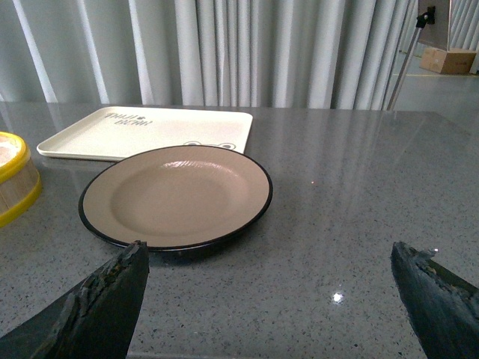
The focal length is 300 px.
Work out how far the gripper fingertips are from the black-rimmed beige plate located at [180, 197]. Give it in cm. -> 30.4
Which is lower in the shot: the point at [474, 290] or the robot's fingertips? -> the point at [474, 290]
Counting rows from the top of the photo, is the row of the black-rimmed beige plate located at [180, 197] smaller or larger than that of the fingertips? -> smaller
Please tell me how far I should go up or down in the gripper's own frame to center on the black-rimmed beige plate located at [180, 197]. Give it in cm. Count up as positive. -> -14.3
